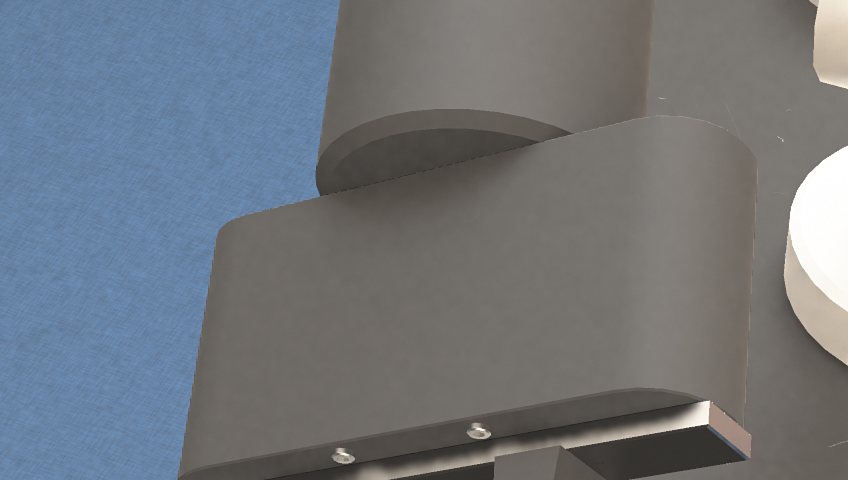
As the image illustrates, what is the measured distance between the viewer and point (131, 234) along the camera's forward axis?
2.53 meters

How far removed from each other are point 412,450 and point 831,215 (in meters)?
0.57

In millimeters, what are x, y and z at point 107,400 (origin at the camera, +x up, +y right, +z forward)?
(-139, -274, 2371)

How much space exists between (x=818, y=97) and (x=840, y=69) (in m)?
0.20

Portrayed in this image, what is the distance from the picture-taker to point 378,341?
22.71 inches

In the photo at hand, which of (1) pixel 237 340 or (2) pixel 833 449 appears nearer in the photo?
(1) pixel 237 340

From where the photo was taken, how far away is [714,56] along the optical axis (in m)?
1.25

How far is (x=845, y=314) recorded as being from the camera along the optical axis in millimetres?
1078

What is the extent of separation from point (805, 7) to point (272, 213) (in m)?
0.70

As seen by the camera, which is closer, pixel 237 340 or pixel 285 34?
pixel 237 340

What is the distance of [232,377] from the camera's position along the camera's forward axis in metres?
0.60

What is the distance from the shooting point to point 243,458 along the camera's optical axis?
58.4 centimetres

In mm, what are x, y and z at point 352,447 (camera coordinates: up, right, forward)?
(-43, -15, 571)

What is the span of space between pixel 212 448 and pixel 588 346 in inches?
3.71

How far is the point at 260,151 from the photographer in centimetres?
261.9

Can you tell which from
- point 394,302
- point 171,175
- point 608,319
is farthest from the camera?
point 171,175

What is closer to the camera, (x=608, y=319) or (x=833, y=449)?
(x=608, y=319)

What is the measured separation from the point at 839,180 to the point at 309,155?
1513 millimetres

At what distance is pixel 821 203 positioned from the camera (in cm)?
111.8

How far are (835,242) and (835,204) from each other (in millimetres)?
23

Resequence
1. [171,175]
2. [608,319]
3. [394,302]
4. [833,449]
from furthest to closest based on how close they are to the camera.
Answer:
[171,175]
[833,449]
[394,302]
[608,319]

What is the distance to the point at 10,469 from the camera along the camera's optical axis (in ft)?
7.58

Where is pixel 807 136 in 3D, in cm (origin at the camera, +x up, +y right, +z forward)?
(4.6, 16.9, 120.5)
